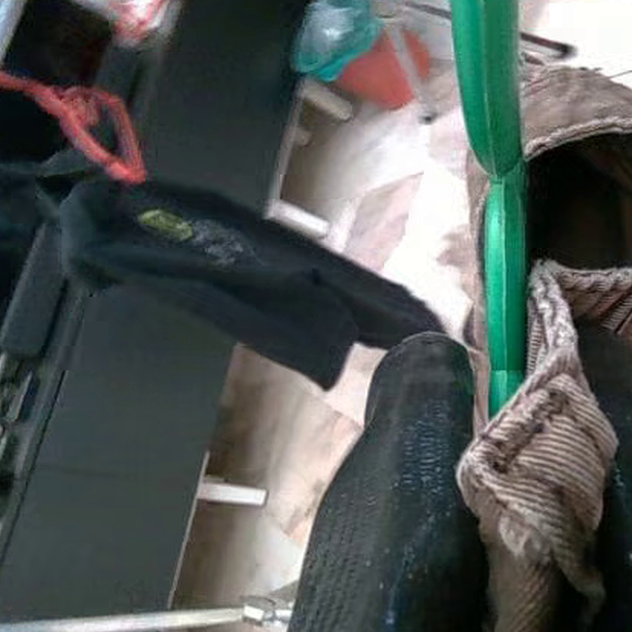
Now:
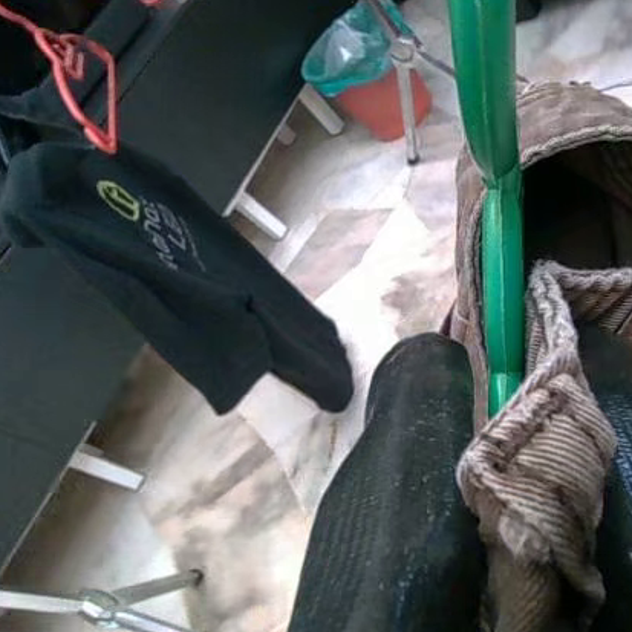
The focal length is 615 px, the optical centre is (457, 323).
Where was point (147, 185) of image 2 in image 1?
[188, 206]
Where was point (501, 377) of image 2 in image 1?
moved
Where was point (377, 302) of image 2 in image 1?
[434, 266]
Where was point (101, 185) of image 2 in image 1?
[147, 216]
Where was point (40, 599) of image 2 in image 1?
[209, 613]
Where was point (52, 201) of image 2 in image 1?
[105, 234]
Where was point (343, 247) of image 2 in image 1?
[386, 223]
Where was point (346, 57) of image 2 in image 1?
[335, 36]
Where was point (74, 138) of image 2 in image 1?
[103, 173]
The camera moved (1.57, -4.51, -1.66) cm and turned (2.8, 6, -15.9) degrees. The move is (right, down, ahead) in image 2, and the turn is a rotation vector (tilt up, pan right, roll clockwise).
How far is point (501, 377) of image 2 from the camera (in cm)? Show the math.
In image 1: it moved, so can't triangulate
Estimated depth ≈ 7.5 cm
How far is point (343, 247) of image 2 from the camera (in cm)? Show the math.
In image 1: (386, 223)
Lens distortion: small
With the camera's turn undone = (386, 223) rotated by (-2.8, -6, 15.9) degrees = (348, 227)
Shift in y = 227 - 247 = -20 px
Pixels from centre = 227 - 323 = -96 px
Depth = (focal length × move down - pixels from centre × move ahead) / shift = (615 × (-4.51) - (-96) × (-1.66)) / (-20) = (-2773.65 - 159.36) / (-20) = -2933.01 / (-20) = 146.7 cm
